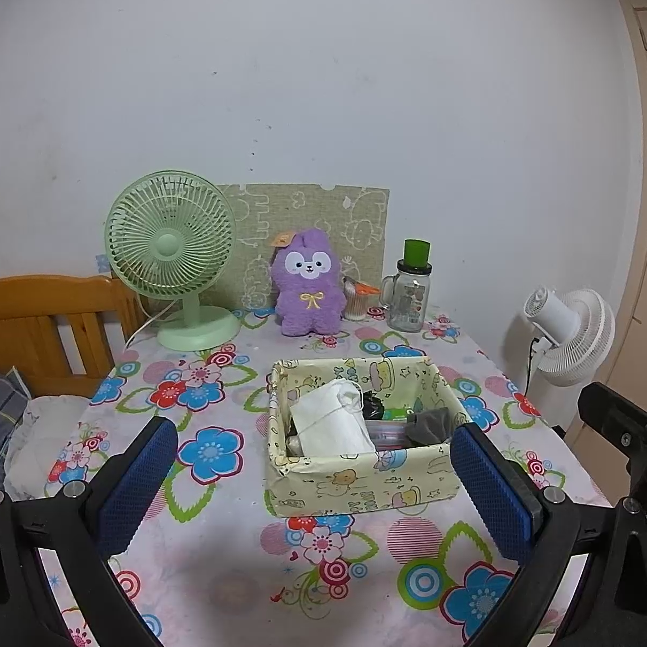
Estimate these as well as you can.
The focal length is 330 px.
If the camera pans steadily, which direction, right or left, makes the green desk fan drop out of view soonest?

Right

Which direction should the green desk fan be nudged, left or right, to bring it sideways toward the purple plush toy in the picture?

Right

